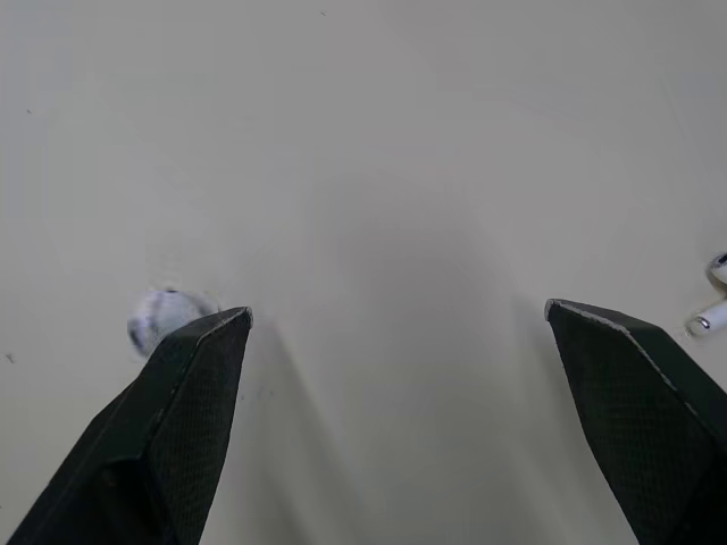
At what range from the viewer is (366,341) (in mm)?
127

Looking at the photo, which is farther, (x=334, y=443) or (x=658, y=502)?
(x=334, y=443)

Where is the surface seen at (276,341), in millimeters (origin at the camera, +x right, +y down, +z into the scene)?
(-24, 19, 124)

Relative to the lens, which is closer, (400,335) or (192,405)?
(192,405)

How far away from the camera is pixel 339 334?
12.6 cm

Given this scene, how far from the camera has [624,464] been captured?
0.241 ft

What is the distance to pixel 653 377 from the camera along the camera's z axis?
0.066 meters

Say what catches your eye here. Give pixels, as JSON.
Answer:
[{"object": "earbud", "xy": [715, 310]}]

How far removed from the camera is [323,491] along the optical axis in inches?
4.68

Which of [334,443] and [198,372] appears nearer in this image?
[198,372]

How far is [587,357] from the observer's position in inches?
3.37

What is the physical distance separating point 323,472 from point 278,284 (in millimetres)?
53

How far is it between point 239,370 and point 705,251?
15.3 cm

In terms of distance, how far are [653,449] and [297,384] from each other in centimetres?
8.4

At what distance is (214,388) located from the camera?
3.10 inches

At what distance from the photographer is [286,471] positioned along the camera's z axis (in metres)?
0.118

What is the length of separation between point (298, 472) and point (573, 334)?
0.257 ft

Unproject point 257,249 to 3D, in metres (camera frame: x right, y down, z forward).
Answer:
(-0.031, -0.006, 0.128)
